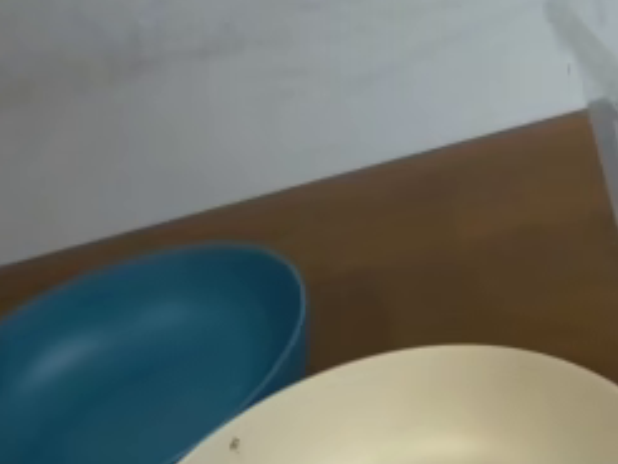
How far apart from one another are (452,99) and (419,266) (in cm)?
17.3

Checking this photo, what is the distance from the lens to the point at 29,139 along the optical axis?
2.050ft

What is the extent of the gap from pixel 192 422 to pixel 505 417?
176mm

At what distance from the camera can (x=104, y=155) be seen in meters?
0.63

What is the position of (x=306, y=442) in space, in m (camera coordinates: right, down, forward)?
(0.000, 0.084, 0.332)

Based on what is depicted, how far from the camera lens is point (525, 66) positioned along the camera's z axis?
58.7 centimetres

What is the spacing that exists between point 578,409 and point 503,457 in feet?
0.14

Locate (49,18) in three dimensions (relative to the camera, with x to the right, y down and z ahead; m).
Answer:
(-0.168, -0.141, 0.585)

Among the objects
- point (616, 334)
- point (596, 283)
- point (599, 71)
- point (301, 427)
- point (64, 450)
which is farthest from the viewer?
point (64, 450)

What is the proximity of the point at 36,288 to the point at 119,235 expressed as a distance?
2.79 inches

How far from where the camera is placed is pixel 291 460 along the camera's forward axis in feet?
1.08

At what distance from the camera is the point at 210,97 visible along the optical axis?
60.6 cm

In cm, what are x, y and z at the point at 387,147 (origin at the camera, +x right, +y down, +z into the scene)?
(6.1, -6.4, 61.9)

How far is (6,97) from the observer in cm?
61.0

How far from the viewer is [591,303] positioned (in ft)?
1.31

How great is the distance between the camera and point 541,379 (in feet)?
0.98

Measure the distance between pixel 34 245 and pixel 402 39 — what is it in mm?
318

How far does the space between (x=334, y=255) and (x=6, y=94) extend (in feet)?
0.85

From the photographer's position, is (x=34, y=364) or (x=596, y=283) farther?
(x=34, y=364)

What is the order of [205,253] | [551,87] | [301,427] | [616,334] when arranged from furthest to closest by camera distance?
[551,87], [205,253], [616,334], [301,427]

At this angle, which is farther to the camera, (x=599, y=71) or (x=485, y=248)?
(x=485, y=248)

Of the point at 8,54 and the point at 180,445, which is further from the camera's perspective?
the point at 8,54

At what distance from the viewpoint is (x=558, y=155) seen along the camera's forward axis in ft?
1.80
